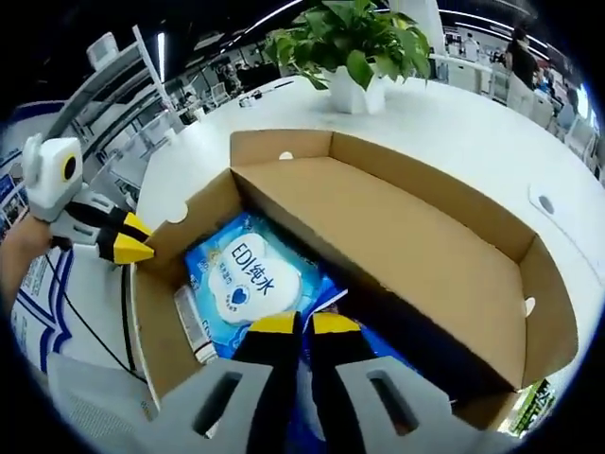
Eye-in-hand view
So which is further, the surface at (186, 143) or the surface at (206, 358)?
the surface at (186, 143)
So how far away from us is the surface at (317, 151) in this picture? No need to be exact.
267 millimeters
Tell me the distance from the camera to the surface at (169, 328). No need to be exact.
137 millimeters
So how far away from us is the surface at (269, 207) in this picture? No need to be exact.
157 millimeters
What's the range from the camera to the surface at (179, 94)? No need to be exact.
4023 millimeters
